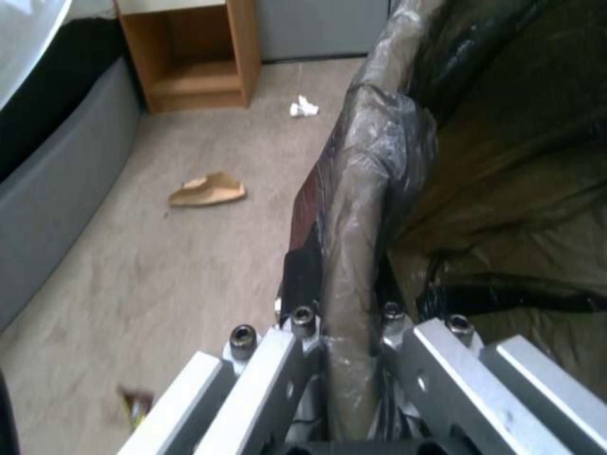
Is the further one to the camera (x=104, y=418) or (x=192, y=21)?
(x=192, y=21)

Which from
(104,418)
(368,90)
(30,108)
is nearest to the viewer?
(368,90)

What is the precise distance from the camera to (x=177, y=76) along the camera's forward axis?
46.15 inches

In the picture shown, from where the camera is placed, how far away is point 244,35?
1.069 metres

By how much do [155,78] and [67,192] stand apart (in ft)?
1.717

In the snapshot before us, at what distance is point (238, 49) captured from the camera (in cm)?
101.5

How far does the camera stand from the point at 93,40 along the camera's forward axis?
0.880m

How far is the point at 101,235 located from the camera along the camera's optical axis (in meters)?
0.807

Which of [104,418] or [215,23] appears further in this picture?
[215,23]

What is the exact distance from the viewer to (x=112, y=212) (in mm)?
858

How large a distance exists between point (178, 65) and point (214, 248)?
2.521 feet

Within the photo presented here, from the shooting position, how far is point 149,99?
1.139 metres

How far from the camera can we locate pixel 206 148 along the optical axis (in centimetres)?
100.1

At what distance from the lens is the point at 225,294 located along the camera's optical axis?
0.673 metres

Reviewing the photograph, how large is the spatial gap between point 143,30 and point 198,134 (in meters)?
0.346

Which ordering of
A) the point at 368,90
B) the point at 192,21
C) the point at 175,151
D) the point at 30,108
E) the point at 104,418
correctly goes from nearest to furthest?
the point at 368,90 < the point at 104,418 < the point at 30,108 < the point at 175,151 < the point at 192,21

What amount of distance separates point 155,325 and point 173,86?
2.476 ft

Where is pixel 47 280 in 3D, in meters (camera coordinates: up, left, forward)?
(-0.082, 0.602, 0.727)

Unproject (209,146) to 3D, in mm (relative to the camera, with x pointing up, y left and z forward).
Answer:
(213, 302, 1009)

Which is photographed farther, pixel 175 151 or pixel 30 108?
pixel 175 151

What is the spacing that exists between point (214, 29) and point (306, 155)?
0.641 metres

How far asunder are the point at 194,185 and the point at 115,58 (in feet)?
1.550

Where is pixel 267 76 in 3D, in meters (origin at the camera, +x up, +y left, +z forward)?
(0.478, 0.143, 1.258)
